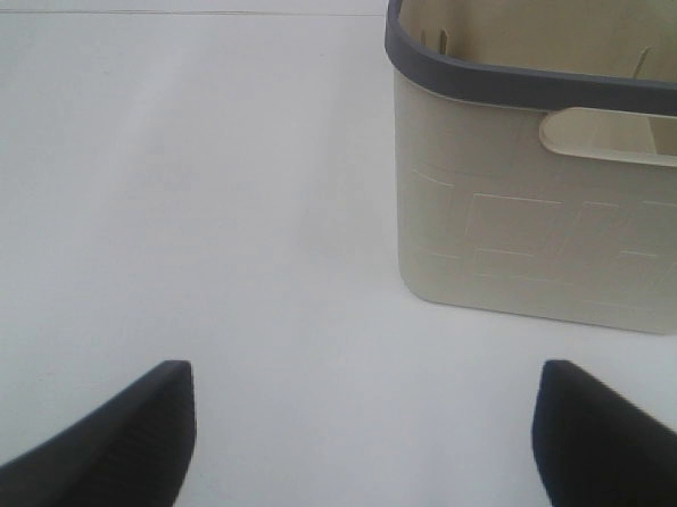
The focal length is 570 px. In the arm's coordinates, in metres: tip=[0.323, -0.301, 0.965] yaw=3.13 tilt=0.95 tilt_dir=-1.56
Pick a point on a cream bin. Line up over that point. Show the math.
Cream bin: at (558, 217)
Where the gripper would land: below the image
Error right in the image ~ 0.108 m
Error up in the image ~ 0.150 m
Image right, in the arm's axes = (cos(yaw), sin(yaw)) = (cos(3.13), sin(3.13)) = (-1.000, 0.012)
Image up, in the arm's axes = (-sin(yaw), cos(yaw)) = (-0.012, -1.000)
Move = error right * image right + error up * image up = 0.108 * (-1.000, 0.012) + 0.150 * (-0.012, -1.000) = (-0.110, -0.149) m
New position = tip + move = (0.323, -0.301) + (-0.110, -0.149) = (0.213, -0.450) m
Distance to move = sqrt((-0.110)**2 + (-0.149)**2) = 0.185 m
Lined up to begin with (within 0.02 m)? 0.185 >= 0.02, so no
